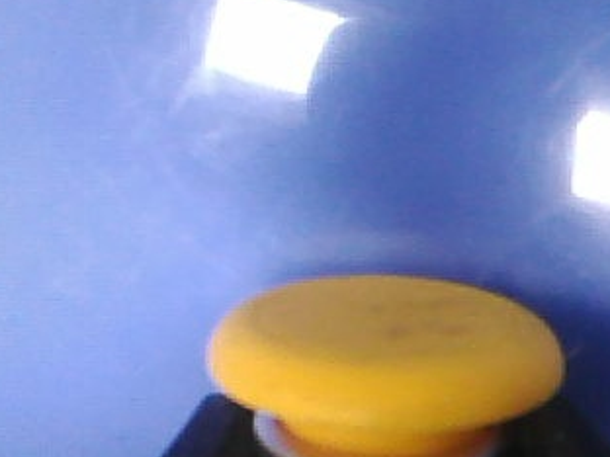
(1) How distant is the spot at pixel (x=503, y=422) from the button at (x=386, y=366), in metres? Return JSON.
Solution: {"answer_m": 0.018}
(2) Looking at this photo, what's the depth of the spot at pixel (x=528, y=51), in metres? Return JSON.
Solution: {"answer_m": 0.120}
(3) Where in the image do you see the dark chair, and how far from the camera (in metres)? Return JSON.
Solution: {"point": null, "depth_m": null}
